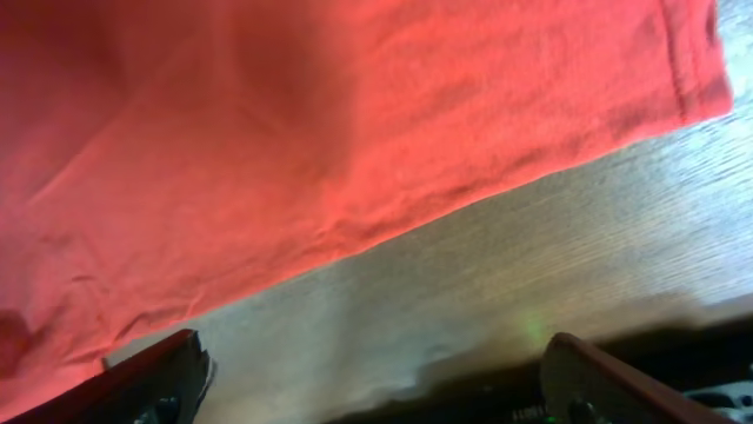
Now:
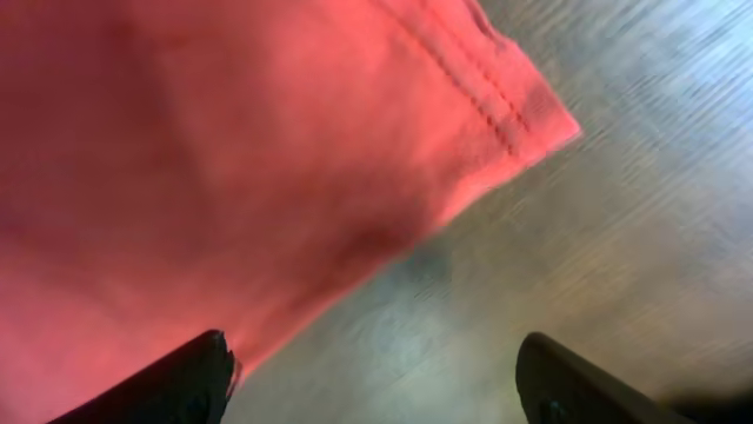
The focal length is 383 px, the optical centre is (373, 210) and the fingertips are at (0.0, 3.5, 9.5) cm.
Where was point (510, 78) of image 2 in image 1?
[706, 67]
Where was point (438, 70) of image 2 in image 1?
[665, 47]
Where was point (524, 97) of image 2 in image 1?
[709, 82]
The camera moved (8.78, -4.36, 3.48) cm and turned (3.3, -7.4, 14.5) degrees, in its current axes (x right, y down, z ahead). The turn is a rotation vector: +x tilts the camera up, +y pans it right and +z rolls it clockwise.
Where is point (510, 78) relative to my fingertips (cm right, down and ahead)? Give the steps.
Match in image 1: (706, 67)
Lens distortion: small
With the camera's turn undone = (706, 67) rotated by (-3.3, 7.4, -14.5) degrees = (741, -17)
Disparity in x = 741 - 510 = 231 px
Pixels from centre = 741 - 373 = 368 px
Depth = (focal length * move right - pixels from centre * move ahead) / disparity = (383 * 8.78 - 368 * 3.48) / 231 = (3362.74 - 1280.64) / 231 = 2082.1 / 231 = 9.0 cm
Right of the camera = (x - centre x) * depth / focal length = (510 - 373) * 9.0 / 383 = 3.2 cm
Down from the camera = (y - centre y) * depth / focal length = (78 - 210) * 9.0 / 383 = -3.1 cm
Offset = (right, down, depth) - fingertips = (3.2, -3.1, 9.0) - (0.0, 3.5, 9.5) = (3.2, -6.6, -0.5) cm
Would the fingertips close on that exact spot? no
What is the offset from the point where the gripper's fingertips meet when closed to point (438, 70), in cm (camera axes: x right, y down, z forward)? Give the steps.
Match in image 1: (665, 47)
Lens distortion: small
With the camera's turn undone = (665, 47) rotated by (-3.3, 7.4, -14.5) degrees = (687, -22)
Disparity in x = 687 - 438 = 249 px
Pixels from centre = 687 - 373 = 314 px
Depth = (focal length * move right - pixels from centre * move ahead) / disparity = (383 * 8.78 - 314 * 3.48) / 249 = (3362.74 - 1092.72) / 249 = 2270.02 / 249 = 9.1 cm
Right of the camera = (x - centre x) * depth / focal length = (438 - 373) * 9.1 / 383 = 1.5 cm
Down from the camera = (y - centre y) * depth / focal length = (70 - 210) * 9.1 / 383 = -3.3 cm
Offset = (right, down, depth) - fingertips = (1.5, -3.3, 9.1) - (0.0, 3.5, 9.5) = (1.5, -6.8, -0.4) cm
Would the fingertips close on that exact spot? no
